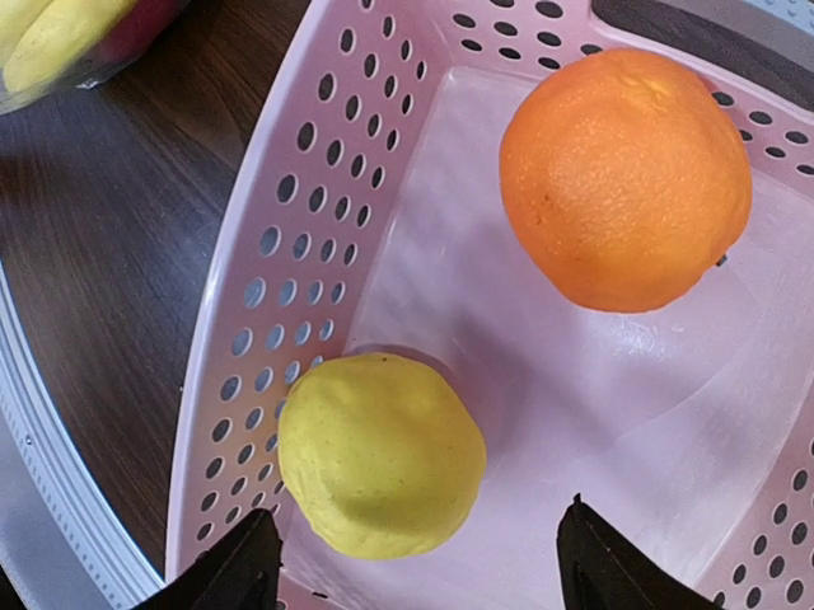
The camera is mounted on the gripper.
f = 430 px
If a perception system reported the orange-green fruit located at (626, 177)'s side relative to the gripper in the camera view without error, which side would it report, right or left?
Answer:
right
Sweeping the orange-green fruit located at (626, 177) farther from the lemon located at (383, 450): fingers go on which side of the orange-green fruit located at (626, 177), left or right, in the camera view?
Answer:
left
